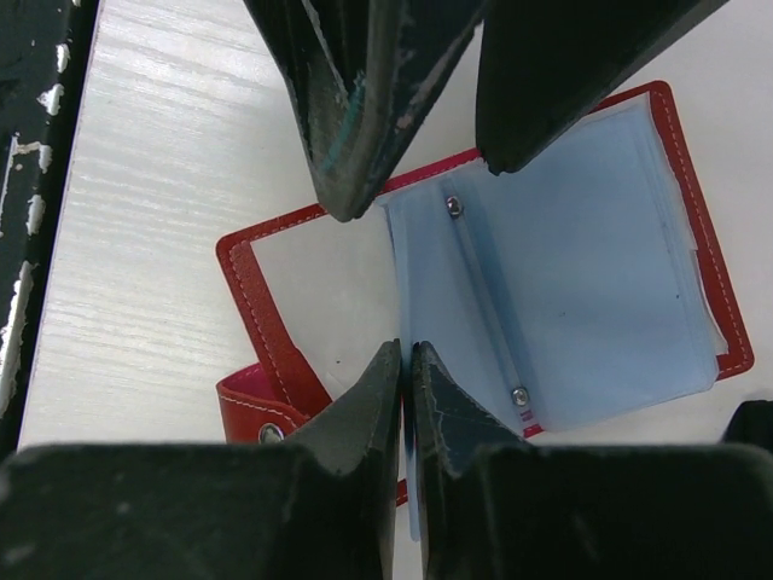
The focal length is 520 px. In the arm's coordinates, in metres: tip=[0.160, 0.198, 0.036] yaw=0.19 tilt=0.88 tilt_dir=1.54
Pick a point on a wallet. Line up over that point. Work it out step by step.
Wallet: pixel (547, 268)
Going straight down, the gripper lands at: (384, 337)
Offset right in the image ≈ 0.050 m
Offset up in the image ≈ 0.023 m
Image right, in the arm's axes = (cos(yaw), sin(yaw)) = (cos(0.19), sin(0.19)) = (0.982, 0.189)
Image up, in the arm's axes = (-sin(yaw), cos(yaw)) = (-0.189, 0.982)
Move = offset right × image right + offset up × image up = 0.050 × (0.982, 0.189) + 0.023 × (-0.189, 0.982) = (0.045, 0.032) m
Goal = tip + move = (0.160, 0.198) + (0.045, 0.032) = (0.205, 0.230) m
Distance to move = √(0.045² + 0.032²) = 0.055 m
Already lined up (within 0.02 m)? 0.055 ≥ 0.02, so no
